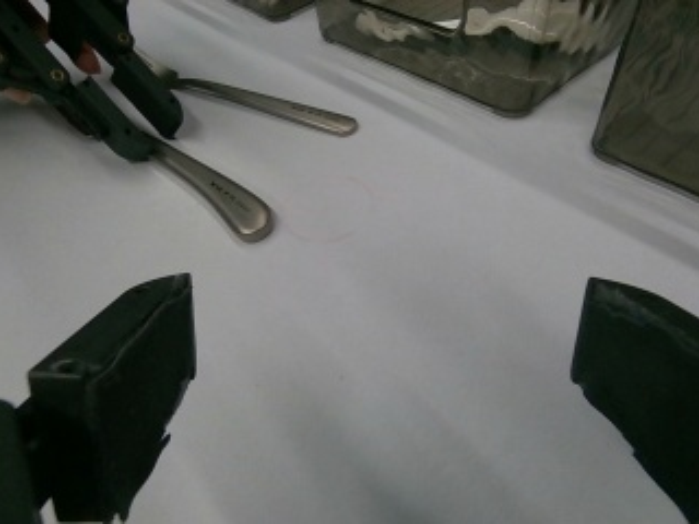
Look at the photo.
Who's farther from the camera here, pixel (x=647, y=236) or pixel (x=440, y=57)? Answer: pixel (x=440, y=57)
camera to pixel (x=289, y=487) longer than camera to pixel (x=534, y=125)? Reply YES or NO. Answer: NO
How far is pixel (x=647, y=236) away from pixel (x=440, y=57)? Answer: 5.0 inches
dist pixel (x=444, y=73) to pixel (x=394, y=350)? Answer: 6.0 inches
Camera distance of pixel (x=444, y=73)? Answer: 9.3 inches
